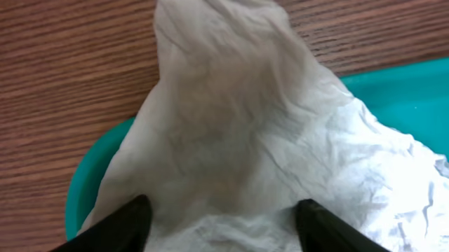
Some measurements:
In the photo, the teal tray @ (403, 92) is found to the right of the gripper.
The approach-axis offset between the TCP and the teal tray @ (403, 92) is 1.3 centimeters.
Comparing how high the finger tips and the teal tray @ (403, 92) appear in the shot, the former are lower.
